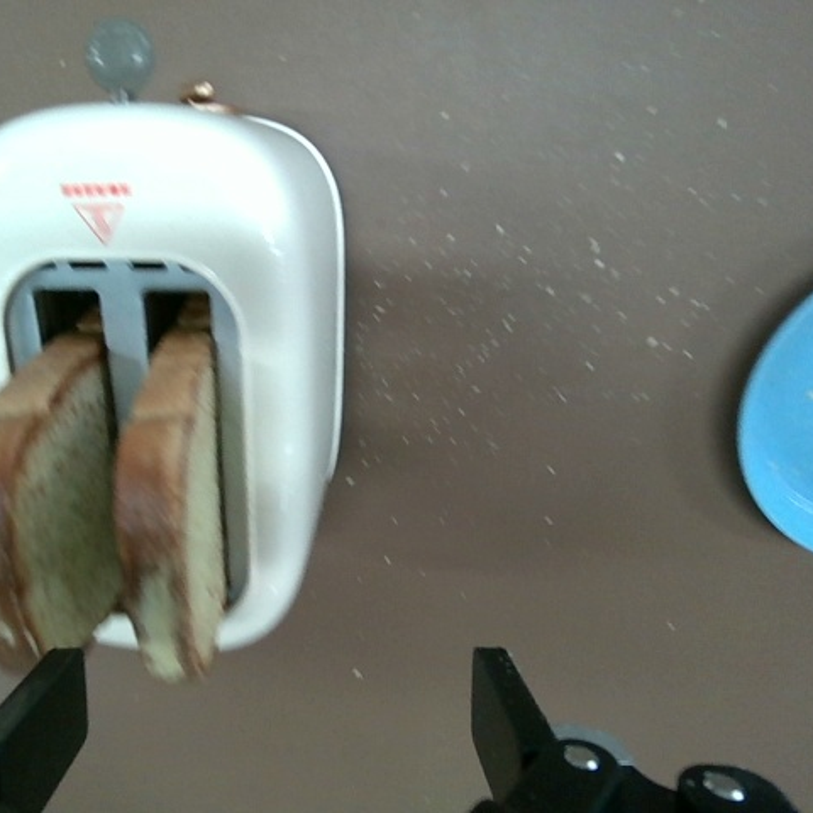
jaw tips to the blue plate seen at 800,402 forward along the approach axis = 21.4cm
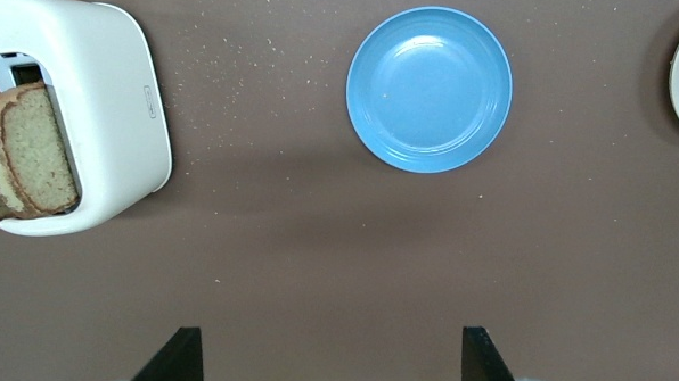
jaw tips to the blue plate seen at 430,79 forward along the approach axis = 38.9cm
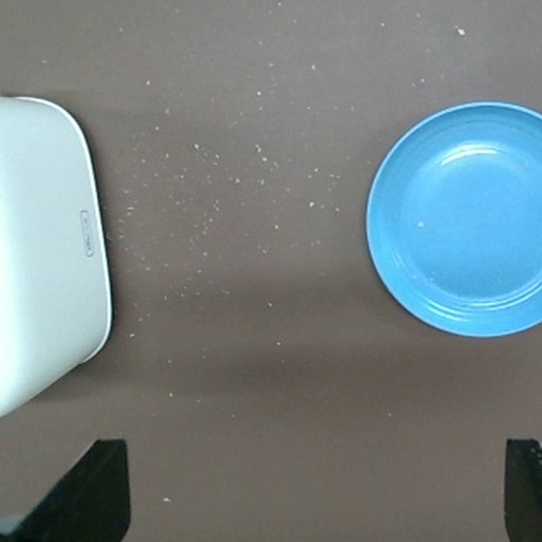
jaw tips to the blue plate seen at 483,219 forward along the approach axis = 38.8cm
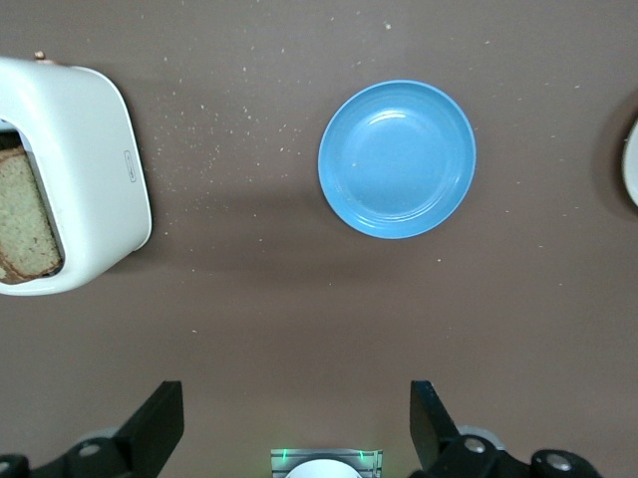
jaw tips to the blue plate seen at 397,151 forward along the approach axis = 34.8cm
